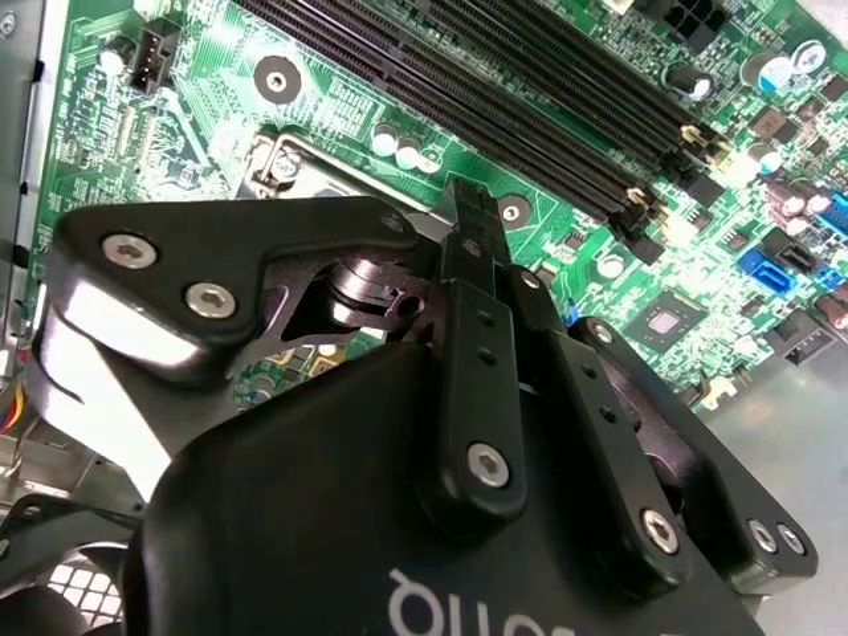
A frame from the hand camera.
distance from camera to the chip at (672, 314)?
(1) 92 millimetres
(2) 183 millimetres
(2) 183 millimetres

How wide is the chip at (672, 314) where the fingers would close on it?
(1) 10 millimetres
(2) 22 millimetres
(2) 22 millimetres

